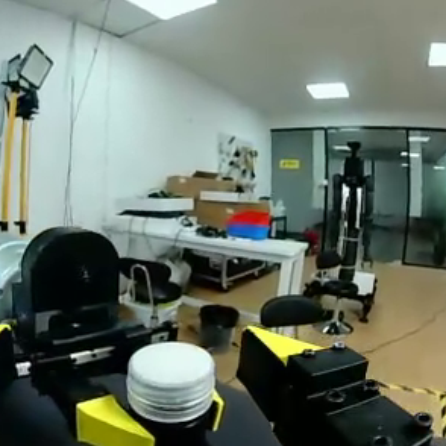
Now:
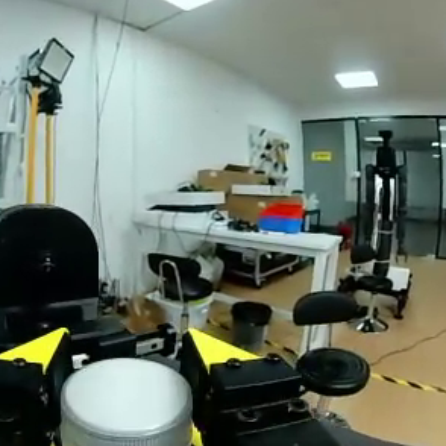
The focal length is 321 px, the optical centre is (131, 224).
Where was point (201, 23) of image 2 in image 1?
[177, 32]
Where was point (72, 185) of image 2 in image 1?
[44, 190]
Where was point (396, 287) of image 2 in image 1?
[362, 292]
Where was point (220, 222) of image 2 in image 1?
[189, 228]
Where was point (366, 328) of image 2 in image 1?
[332, 331]
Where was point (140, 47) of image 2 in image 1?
[116, 54]
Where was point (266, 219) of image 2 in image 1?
[234, 225]
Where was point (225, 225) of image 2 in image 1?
[193, 231]
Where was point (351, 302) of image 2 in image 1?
[317, 306]
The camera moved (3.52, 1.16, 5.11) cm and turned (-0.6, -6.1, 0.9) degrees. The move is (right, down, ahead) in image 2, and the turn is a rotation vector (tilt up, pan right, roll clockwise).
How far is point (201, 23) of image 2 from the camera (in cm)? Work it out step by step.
Match in image 1: (177, 32)
Lens distortion: too large to triangulate
Depth by eye ≈ 249.9 cm
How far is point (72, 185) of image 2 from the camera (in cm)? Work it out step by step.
Match in image 1: (44, 190)
Lens distortion: small
Corrected for the turn = (44, 190) rotated by (0.6, 6.1, -0.9) degrees = (79, 188)
Parallax in x = 79 - 72 = 7 px, too small to triangulate
Depth by eye ≈ 241.9 cm
